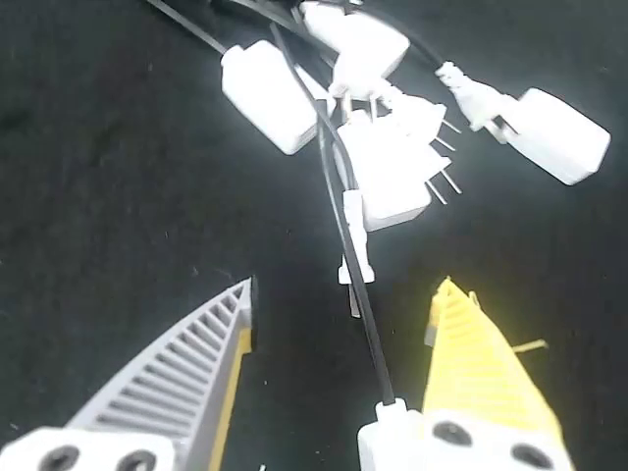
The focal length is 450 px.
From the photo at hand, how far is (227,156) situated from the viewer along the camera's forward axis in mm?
209

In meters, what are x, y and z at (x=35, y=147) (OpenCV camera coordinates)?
(-0.115, -0.035, 0.192)

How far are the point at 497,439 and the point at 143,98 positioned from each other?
198 mm

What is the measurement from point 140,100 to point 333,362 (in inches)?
5.82

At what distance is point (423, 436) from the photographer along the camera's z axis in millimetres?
74

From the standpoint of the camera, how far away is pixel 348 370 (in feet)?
0.618

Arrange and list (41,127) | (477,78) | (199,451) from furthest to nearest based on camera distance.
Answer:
(477,78)
(41,127)
(199,451)

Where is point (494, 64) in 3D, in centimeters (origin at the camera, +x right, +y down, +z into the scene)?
(11.3, -9.8, 26.6)

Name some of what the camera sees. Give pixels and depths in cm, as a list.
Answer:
- loose plug [358,244]: 16.7 cm

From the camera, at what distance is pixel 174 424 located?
0.078m

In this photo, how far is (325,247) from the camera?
204mm

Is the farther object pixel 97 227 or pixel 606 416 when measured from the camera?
pixel 606 416

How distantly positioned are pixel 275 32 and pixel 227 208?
9.3 cm

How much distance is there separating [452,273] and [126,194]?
6.05 inches

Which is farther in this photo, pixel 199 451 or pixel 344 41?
pixel 344 41

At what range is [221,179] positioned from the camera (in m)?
0.205

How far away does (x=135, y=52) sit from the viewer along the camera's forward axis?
218 millimetres

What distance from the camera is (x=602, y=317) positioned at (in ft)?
0.734
